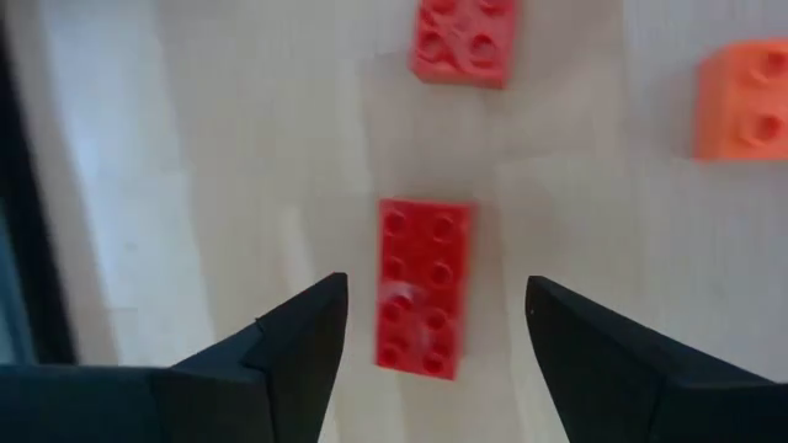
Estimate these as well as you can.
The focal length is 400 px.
1. If the square red block at (464, 39) were mistakenly moved to exactly where the orange block at (743, 100) is, would it shift to the left or right?
Right
2. If a tape measure were stretched from the square red block at (464, 39) to the orange block at (743, 100), which way would it unroll in the image, left or right?
Right
3. When handing tools across in bottom-to-top image order, which of the long red block at (422, 286) or the square red block at (464, 39) passes over last?
The square red block
